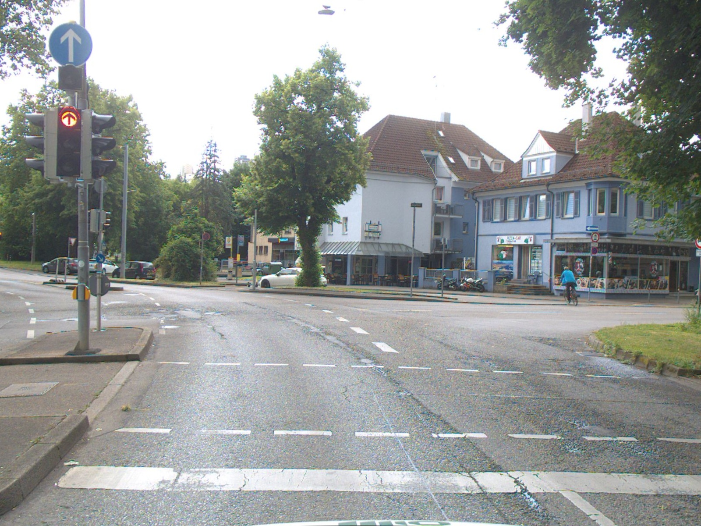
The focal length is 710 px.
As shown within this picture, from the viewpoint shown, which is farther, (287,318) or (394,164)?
(394,164)

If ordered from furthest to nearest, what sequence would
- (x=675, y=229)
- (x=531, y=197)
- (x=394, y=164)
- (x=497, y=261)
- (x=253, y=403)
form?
1. (x=394, y=164)
2. (x=497, y=261)
3. (x=531, y=197)
4. (x=675, y=229)
5. (x=253, y=403)

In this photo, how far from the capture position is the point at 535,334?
17.1 m

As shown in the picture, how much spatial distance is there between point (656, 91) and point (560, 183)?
30.6 metres

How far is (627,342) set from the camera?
1416 centimetres

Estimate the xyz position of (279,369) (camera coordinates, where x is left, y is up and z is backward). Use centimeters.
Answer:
(98, -140, -980)

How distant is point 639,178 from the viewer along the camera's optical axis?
15129 millimetres

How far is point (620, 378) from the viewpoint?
1016cm

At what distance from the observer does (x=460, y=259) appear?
61.5 m

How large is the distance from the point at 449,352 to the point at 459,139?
55021 millimetres

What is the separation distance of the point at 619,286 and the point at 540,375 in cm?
3642

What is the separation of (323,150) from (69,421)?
31.7 meters

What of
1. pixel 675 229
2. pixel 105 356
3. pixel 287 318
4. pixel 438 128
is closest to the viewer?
pixel 105 356

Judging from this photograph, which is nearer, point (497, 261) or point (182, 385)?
point (182, 385)

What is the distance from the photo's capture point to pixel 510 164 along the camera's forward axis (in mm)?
65503

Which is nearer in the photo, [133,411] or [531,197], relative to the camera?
[133,411]

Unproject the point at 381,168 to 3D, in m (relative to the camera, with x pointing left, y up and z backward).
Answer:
(-2.51, 7.20, -56.89)

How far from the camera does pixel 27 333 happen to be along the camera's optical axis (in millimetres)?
14150

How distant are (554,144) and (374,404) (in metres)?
44.2

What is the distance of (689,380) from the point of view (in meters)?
10.0

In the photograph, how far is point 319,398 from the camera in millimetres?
7851

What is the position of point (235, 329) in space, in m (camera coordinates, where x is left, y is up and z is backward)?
(2.51, -1.39, -15.56)

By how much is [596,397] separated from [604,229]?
37389 mm
